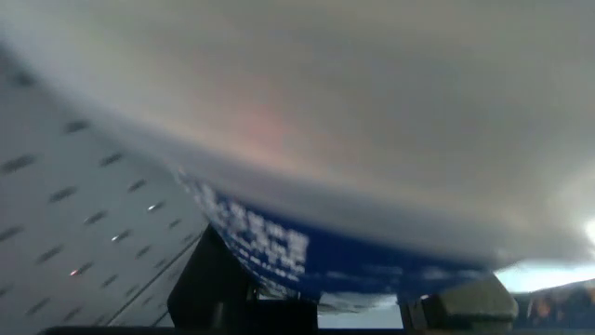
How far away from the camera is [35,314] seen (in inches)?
6.24

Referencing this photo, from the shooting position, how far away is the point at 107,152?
5.81 inches

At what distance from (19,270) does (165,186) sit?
0.248ft

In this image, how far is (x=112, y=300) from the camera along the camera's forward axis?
19.9cm

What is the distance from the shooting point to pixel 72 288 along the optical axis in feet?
0.558

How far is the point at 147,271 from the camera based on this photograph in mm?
213

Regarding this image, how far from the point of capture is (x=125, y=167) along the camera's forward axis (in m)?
0.159

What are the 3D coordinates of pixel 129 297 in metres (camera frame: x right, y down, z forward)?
(-0.118, 0.086, 0.211)

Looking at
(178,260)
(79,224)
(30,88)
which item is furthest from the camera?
(178,260)

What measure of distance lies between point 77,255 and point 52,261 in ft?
0.038

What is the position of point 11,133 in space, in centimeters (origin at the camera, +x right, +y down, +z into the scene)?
(-10.8, -1.5, 11.3)

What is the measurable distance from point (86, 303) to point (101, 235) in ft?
0.167

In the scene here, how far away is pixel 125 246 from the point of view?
0.186 metres

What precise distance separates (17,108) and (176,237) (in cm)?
13.2

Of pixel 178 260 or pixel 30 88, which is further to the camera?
pixel 178 260

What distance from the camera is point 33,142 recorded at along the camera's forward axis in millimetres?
120

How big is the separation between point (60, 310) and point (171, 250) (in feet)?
0.230

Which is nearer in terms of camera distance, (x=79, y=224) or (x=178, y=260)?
(x=79, y=224)

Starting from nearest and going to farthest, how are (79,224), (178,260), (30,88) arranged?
1. (30,88)
2. (79,224)
3. (178,260)

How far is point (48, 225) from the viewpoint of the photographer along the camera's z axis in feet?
0.464

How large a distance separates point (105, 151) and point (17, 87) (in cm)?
4.4

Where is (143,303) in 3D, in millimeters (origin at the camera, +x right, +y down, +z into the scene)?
(-116, 97, 226)
